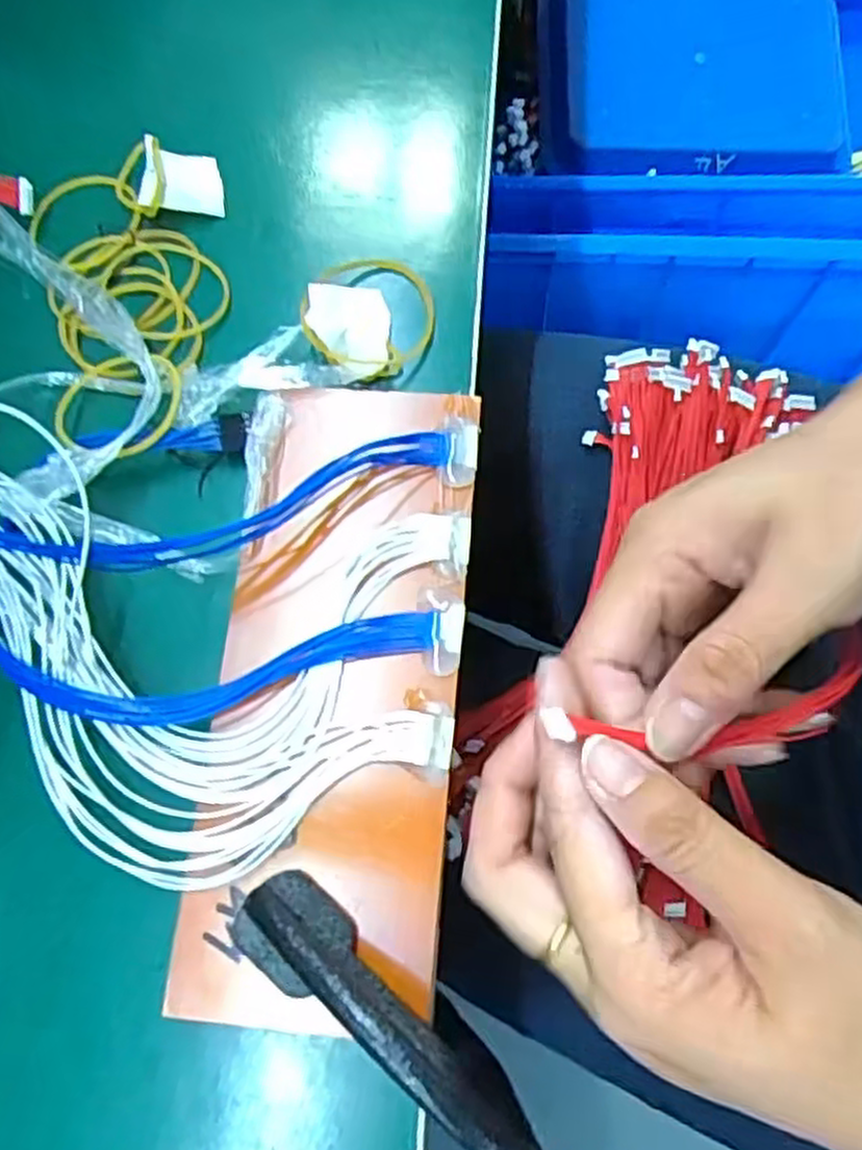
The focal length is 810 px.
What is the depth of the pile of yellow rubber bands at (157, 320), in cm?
29.2
